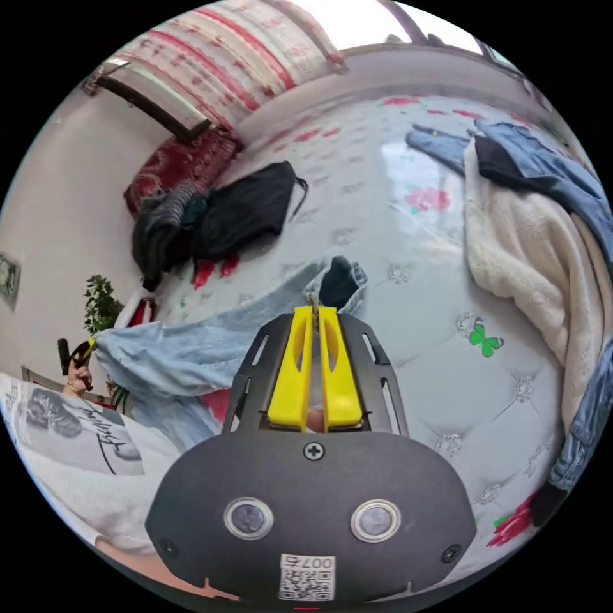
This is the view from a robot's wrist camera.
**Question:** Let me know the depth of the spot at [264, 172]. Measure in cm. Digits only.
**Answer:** 57.1

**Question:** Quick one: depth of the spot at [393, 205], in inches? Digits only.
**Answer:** 13.7

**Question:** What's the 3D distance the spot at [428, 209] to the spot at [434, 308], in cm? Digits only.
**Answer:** 23.5

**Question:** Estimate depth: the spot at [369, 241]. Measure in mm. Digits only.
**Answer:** 352

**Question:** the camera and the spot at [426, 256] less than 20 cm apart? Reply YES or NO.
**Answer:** NO

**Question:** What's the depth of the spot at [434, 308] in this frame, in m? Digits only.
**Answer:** 0.252

